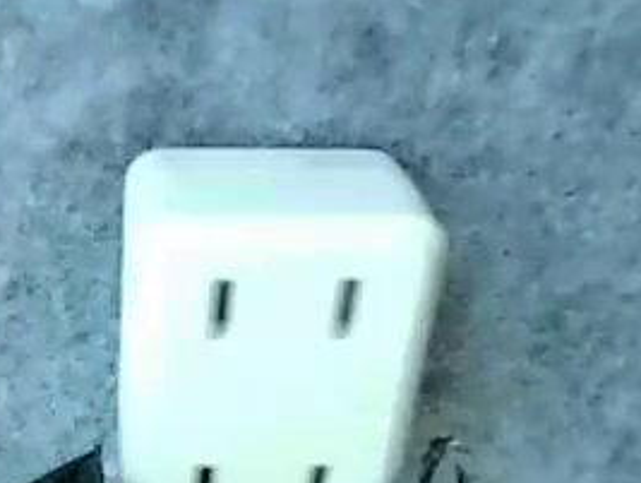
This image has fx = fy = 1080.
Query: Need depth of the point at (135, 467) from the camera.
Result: 0.114 m.
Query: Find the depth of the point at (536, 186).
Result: 0.124 m.
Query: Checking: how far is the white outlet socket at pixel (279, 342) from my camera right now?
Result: 0.106 m.
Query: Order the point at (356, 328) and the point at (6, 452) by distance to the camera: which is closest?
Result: The point at (356, 328).
